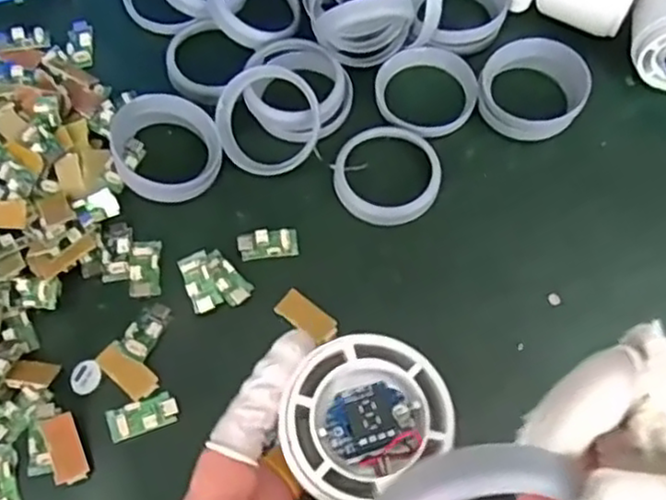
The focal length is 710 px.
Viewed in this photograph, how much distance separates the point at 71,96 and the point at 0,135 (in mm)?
46

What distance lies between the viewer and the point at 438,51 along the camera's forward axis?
430 millimetres

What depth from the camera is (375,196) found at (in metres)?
0.395

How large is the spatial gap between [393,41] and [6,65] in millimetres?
241

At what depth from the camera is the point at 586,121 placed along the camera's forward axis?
419 mm

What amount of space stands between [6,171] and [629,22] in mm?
374

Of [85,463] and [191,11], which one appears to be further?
[191,11]

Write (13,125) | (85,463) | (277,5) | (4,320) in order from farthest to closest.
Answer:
(277,5) > (13,125) > (4,320) > (85,463)

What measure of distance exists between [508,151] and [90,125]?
9.56 inches

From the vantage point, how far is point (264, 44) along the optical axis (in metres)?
0.425

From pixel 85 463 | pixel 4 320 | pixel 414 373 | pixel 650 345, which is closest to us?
pixel 650 345

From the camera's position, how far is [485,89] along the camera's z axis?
16.49 inches

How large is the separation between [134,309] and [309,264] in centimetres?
9.5

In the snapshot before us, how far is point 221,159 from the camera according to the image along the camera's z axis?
40.1 cm

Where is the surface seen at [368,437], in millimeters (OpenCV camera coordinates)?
(12, 61, 232)

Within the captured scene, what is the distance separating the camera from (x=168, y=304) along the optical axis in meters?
0.361

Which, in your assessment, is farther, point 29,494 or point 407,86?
point 407,86

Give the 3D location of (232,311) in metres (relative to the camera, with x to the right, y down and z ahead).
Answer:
(-0.053, 0.032, 0.370)

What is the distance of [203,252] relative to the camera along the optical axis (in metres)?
0.376

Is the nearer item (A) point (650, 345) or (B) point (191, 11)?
(A) point (650, 345)

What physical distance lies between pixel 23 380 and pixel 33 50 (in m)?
0.219

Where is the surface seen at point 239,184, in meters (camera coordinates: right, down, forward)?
(-0.053, -0.037, 0.401)

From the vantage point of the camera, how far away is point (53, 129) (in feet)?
1.328
